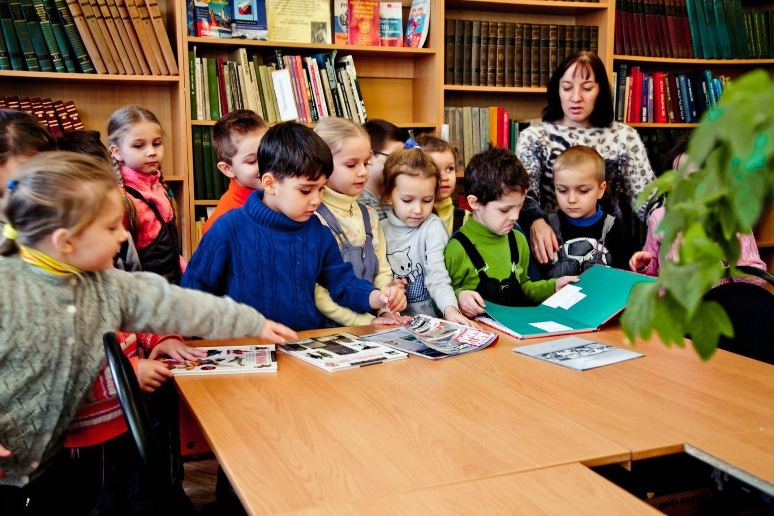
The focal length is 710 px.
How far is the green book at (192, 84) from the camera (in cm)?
341.0
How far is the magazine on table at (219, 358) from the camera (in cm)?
157.8
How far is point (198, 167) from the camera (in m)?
3.463
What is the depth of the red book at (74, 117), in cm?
336.5
